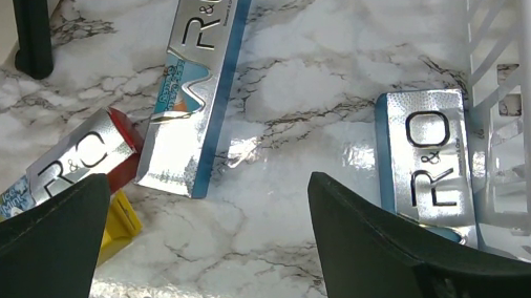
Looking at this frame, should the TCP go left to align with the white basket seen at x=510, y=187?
No

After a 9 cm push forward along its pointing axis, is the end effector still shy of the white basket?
No

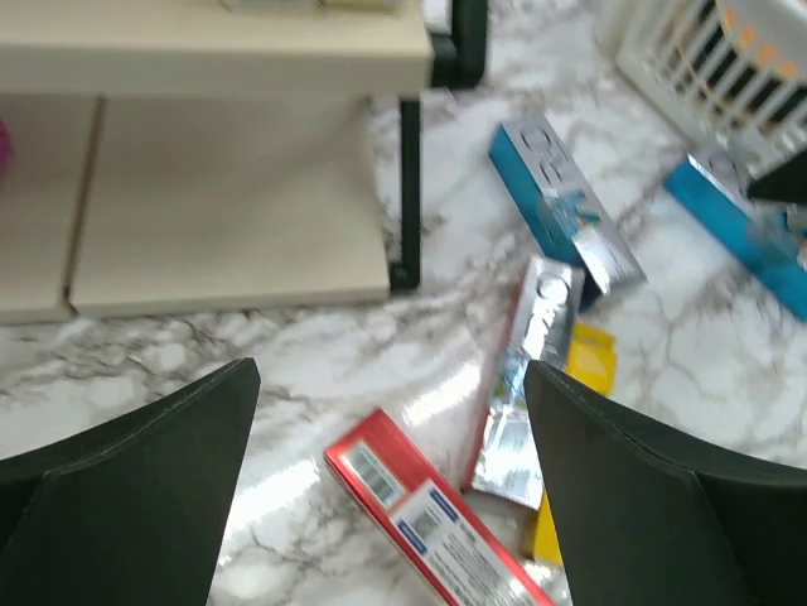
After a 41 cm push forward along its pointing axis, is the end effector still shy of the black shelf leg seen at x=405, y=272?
No

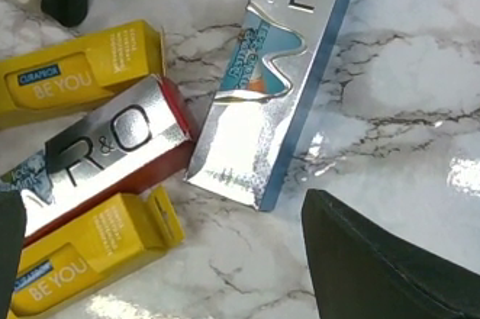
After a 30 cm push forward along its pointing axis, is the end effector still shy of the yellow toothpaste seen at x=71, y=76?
No

